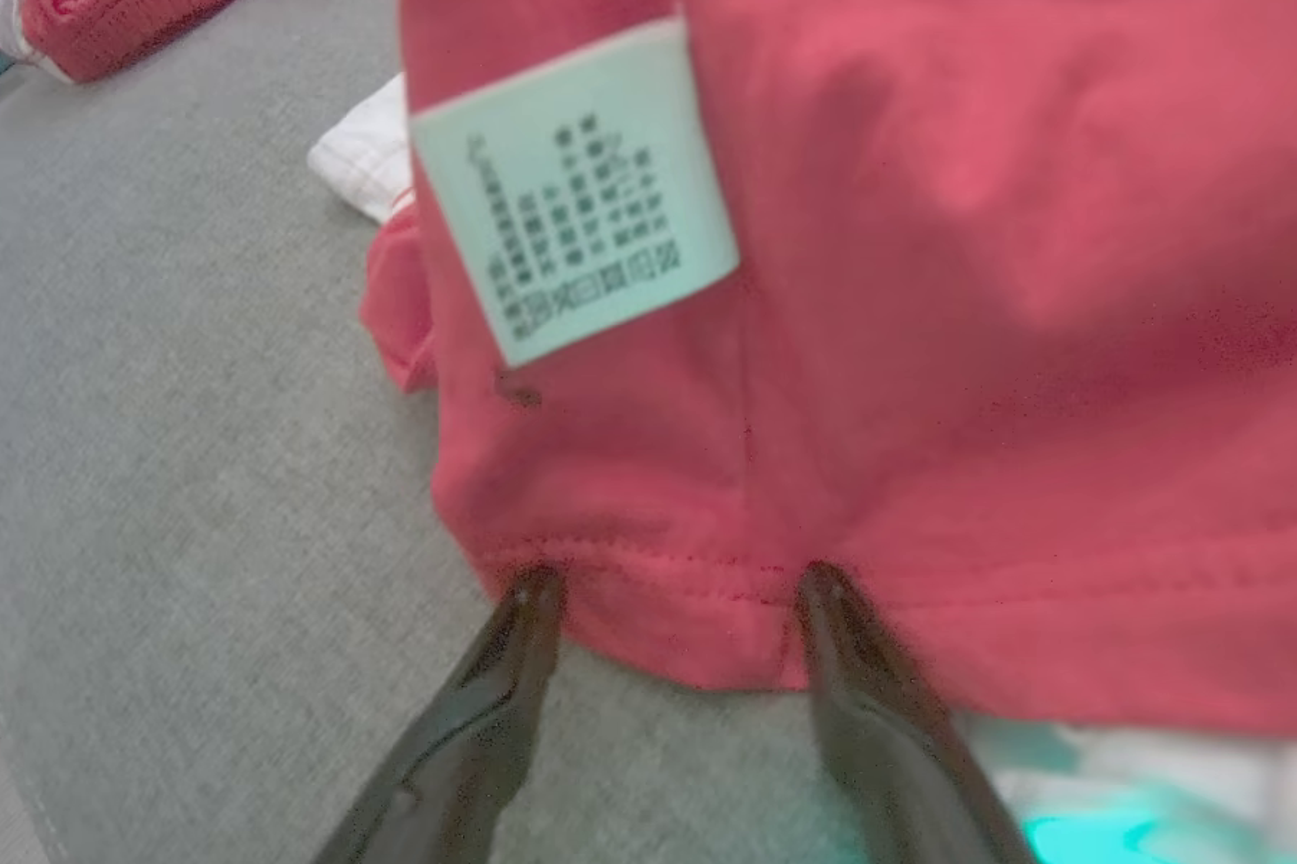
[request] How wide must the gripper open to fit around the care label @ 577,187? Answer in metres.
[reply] 0.029 m.
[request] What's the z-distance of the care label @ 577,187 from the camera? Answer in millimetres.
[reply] 74 mm.
